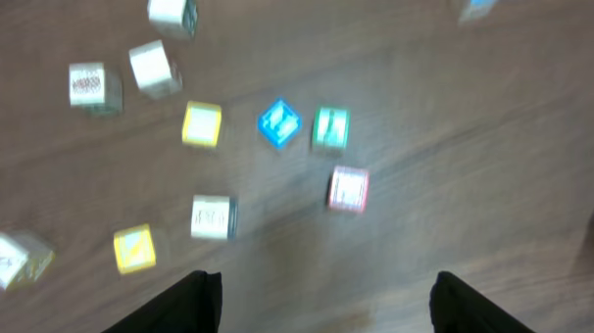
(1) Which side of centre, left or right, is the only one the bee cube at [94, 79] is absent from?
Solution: Right.
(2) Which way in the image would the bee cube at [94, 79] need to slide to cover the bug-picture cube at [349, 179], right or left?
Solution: Right.
